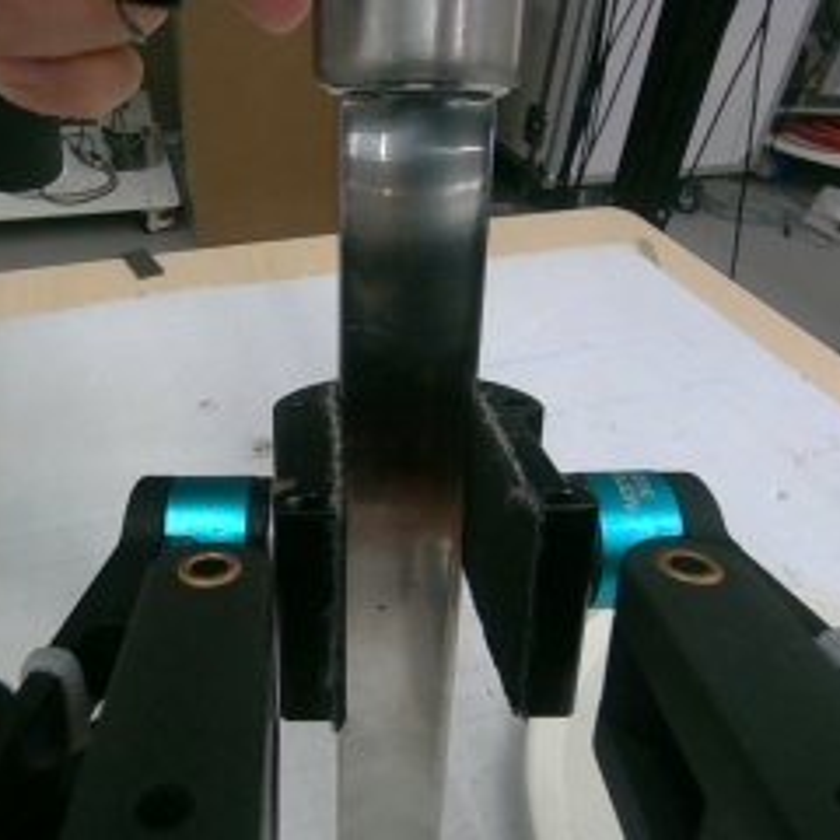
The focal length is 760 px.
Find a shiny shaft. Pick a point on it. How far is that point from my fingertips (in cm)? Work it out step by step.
Where the fingertips would meet: pixel (382, 463), depth ≈ 11.2 cm
Shiny shaft: pixel (418, 134), depth ≈ 7.7 cm
Ahead = object depth - fingertip depth = 7.7 - 11.2 = -3.5 cm
Right of the fingertips ≈ 0.1 cm
Down from the fingertips ≈ -3.5 cm
Total distance = √(ahead² + right² + down²) = √((-3.5)² + 0.1² + (-3.5)²) = 5.0 cm
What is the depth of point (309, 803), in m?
0.258
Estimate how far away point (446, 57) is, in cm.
7.4
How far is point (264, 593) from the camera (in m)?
0.065
